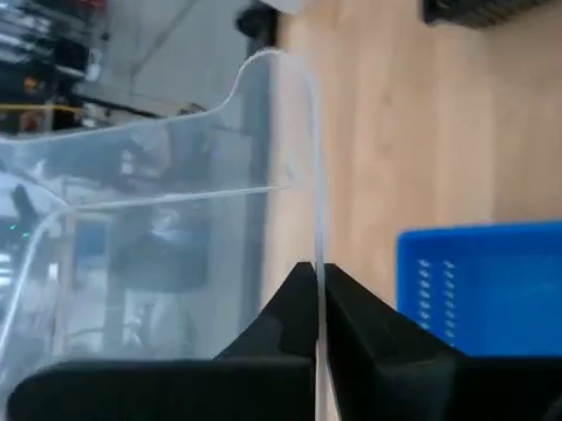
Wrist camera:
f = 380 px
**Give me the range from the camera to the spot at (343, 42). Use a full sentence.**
The distance between the lens and the spot at (343, 42) is 43.0 centimetres.

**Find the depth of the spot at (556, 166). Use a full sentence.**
Relative to the camera, the spot at (556, 166) sits at a depth of 24.3 centimetres.

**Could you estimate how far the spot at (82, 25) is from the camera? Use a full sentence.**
In camera coordinates, the spot at (82, 25) has a depth of 327.2 centimetres.

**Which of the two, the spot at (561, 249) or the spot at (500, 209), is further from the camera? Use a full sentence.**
Given the spot at (561, 249) and the spot at (500, 209), the farther one from the lens is the spot at (500, 209).

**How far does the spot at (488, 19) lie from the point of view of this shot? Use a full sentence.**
The spot at (488, 19) lies at roughly 28.0 centimetres from the camera.

